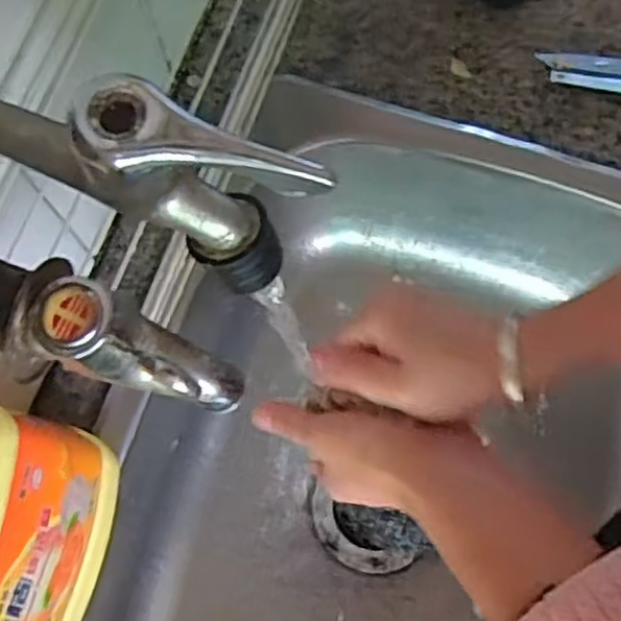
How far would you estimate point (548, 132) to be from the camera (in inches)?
21.86

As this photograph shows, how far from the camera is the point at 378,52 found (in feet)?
1.875

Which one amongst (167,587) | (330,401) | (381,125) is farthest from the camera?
(167,587)

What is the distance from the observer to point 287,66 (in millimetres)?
562

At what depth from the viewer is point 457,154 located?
0.552m

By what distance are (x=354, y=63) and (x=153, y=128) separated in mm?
410

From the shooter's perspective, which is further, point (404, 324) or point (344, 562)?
point (344, 562)

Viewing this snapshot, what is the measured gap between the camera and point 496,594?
0.324 metres

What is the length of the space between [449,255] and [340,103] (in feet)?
0.578

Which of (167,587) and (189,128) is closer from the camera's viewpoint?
(189,128)

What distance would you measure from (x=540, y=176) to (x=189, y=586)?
1.381 ft

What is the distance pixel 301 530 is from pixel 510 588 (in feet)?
1.119

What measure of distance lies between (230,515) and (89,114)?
498 mm

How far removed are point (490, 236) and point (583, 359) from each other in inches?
12.09

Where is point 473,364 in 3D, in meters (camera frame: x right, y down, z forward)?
(0.079, 0.026, 0.374)

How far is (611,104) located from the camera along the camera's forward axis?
0.556 m

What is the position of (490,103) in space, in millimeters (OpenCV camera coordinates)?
(132, -152, 562)

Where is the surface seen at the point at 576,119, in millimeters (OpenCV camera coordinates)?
(193, -139, 557)

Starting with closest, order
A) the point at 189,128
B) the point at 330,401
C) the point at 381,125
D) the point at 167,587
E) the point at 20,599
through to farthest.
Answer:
the point at 189,128 → the point at 20,599 → the point at 330,401 → the point at 381,125 → the point at 167,587

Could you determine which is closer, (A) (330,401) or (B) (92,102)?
(B) (92,102)

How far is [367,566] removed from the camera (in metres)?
0.633

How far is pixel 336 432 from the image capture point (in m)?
0.406

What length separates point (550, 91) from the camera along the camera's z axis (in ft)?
1.844
